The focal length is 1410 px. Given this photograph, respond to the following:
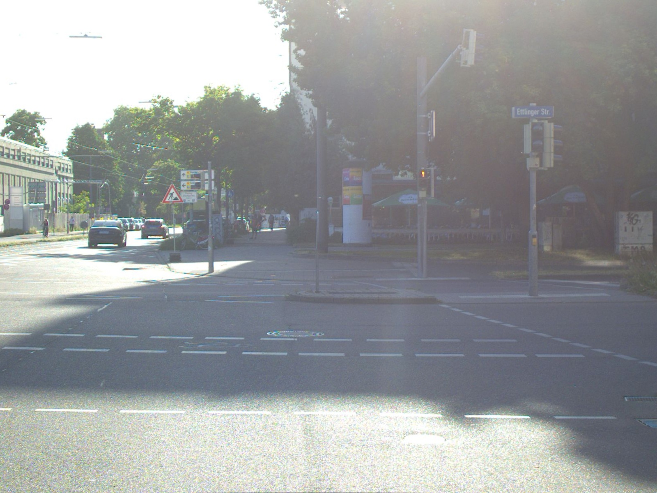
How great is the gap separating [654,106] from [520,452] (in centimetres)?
4002

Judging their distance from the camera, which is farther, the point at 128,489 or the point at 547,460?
the point at 547,460

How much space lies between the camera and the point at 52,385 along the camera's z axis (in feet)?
43.0

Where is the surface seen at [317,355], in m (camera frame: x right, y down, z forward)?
(-0.13, 1.27, 16.50)

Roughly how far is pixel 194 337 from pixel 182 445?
339 inches

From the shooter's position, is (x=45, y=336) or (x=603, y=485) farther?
(x=45, y=336)

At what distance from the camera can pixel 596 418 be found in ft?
38.1

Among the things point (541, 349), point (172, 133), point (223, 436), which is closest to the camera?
point (223, 436)

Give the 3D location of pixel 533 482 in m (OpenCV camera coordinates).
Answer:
(1.27, 1.46, 8.78)

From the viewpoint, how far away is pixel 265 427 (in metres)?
10.8

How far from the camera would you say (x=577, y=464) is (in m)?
9.52

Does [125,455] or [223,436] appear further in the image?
[223,436]

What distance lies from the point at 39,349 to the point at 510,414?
6.68 meters

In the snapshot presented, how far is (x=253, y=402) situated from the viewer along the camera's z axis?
479 inches

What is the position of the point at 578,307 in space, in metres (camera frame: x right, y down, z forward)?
(4.17, 1.00, 23.56)

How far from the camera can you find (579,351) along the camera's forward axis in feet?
56.3

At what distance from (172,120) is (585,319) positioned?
59.2 meters

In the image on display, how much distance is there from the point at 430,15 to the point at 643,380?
3382 centimetres

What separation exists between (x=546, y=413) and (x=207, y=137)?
65.5 metres

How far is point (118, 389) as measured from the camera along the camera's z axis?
12954mm

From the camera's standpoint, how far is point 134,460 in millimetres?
9181

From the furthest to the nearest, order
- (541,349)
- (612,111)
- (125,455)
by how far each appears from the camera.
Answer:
(612,111) → (541,349) → (125,455)

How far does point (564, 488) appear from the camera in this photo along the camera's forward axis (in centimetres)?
853
